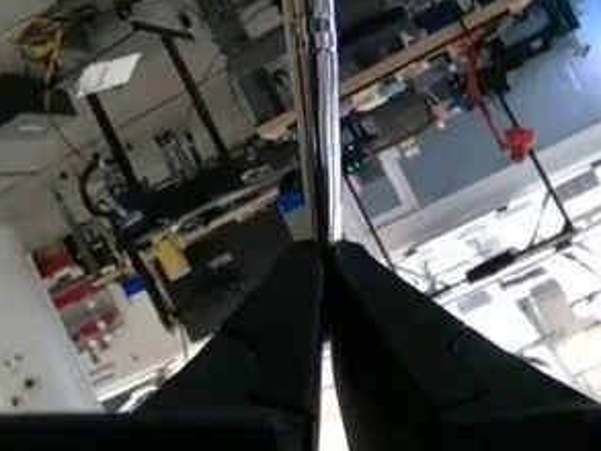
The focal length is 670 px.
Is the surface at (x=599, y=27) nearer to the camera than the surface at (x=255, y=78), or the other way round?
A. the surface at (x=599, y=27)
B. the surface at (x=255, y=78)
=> B
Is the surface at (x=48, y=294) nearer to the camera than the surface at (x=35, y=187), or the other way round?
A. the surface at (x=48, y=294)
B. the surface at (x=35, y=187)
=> B
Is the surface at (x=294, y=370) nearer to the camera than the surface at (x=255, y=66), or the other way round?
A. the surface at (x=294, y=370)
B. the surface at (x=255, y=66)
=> A
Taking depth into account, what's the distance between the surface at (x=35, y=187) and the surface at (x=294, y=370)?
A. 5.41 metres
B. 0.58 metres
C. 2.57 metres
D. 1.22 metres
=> A
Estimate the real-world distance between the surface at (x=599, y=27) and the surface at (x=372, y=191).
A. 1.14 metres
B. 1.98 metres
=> B
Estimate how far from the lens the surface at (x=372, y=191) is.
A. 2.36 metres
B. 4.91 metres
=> B
